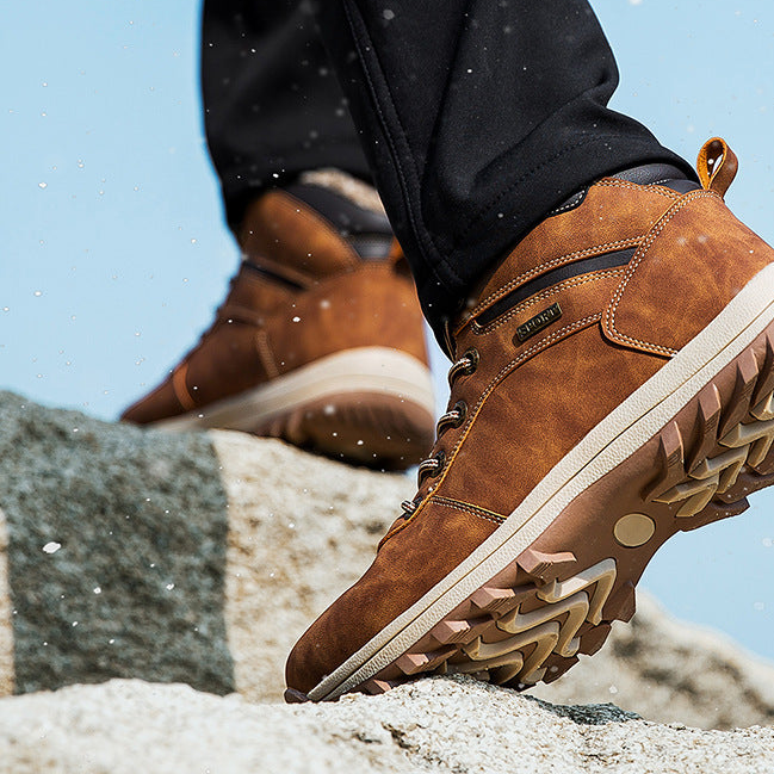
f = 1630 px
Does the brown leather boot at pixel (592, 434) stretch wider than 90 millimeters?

Yes

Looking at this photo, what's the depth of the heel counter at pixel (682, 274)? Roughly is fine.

About 698 millimeters

